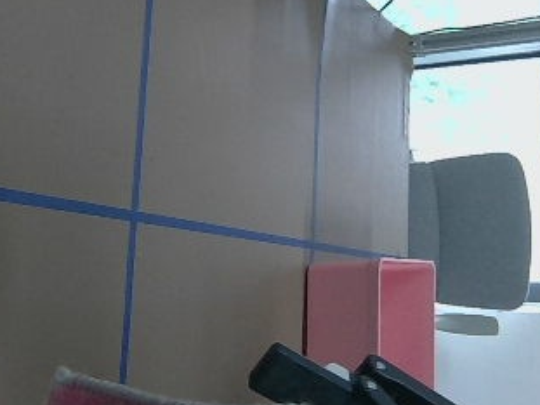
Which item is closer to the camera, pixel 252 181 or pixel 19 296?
pixel 19 296

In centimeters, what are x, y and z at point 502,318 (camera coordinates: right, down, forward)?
(65.0, 32.5, 234.7)

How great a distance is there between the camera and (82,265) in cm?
66.9

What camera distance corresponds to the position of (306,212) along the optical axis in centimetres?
106.6

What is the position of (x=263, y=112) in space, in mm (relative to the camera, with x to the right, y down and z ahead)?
(-8, -108, 961)

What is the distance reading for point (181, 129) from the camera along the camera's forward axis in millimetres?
805

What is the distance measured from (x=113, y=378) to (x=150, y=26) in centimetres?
32.6

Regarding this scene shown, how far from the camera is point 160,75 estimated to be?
30.50 inches

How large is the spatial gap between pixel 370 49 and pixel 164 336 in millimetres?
686

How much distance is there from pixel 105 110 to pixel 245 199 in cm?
26.2

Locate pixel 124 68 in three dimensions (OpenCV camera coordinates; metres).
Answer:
(-0.132, -0.122, 0.722)

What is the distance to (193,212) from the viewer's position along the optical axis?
82.3cm

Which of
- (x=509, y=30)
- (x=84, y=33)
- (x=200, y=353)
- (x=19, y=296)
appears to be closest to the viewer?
(x=19, y=296)

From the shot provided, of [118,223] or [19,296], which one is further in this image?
[118,223]

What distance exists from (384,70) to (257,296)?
0.558 m

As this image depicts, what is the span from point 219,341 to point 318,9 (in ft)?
1.629

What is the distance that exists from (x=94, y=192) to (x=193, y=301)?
0.190m

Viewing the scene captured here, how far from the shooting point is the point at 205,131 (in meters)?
0.845

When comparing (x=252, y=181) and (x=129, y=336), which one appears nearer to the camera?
(x=129, y=336)

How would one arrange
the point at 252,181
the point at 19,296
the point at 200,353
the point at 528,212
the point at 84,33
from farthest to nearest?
the point at 528,212, the point at 252,181, the point at 200,353, the point at 84,33, the point at 19,296

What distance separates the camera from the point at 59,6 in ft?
2.120

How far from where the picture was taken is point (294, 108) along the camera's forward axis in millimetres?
1039

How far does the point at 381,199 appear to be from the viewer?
4.317 feet
